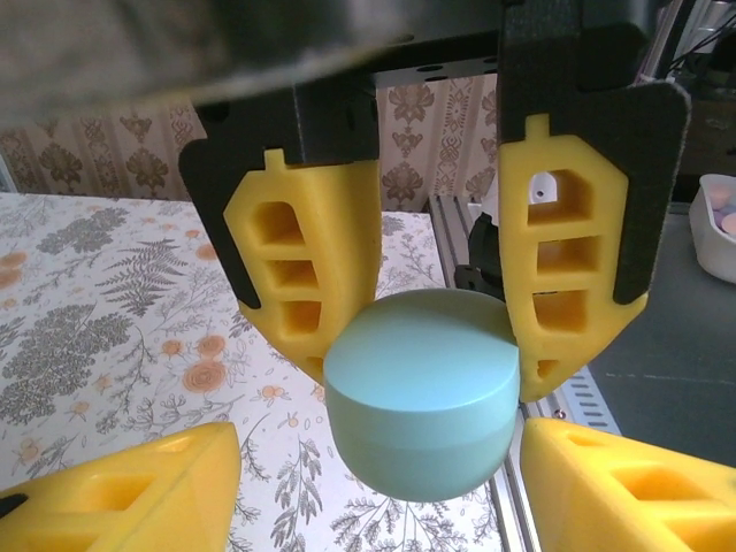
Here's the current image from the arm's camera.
More than 80 mm wide: is that true of the closed teal charging case?
Options: Yes | No
No
If you stretched a string from the closed teal charging case at [420, 397] straight to the white bowl at [719, 224], how long would it be?
Options: 458 mm | 2291 mm | 784 mm | 1340 mm
784 mm
Say which is more distant from the camera: the closed teal charging case or the white bowl.
Options: the white bowl | the closed teal charging case
the white bowl
